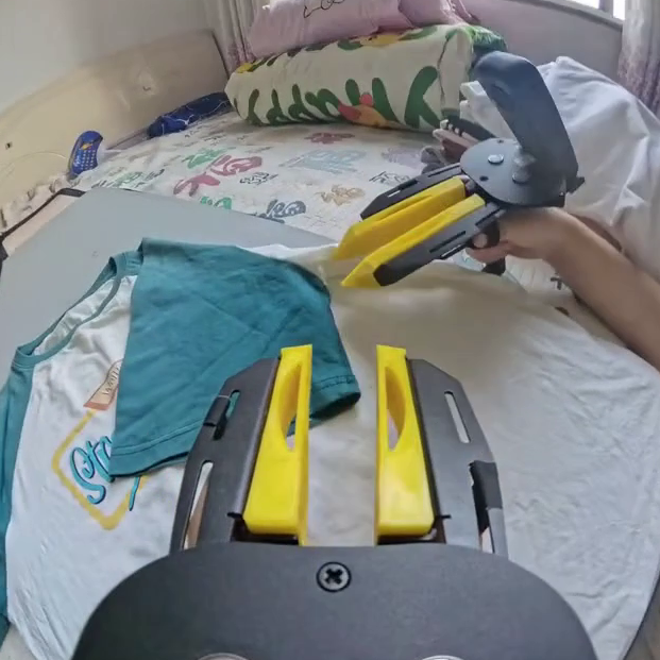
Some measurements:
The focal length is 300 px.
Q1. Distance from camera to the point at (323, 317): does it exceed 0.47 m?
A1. Nope

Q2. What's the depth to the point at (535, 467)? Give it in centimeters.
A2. 18.4

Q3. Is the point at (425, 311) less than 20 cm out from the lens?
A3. Nope

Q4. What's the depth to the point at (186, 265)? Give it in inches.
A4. 15.2

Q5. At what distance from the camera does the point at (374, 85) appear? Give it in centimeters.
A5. 71.1

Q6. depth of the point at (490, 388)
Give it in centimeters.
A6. 23.5

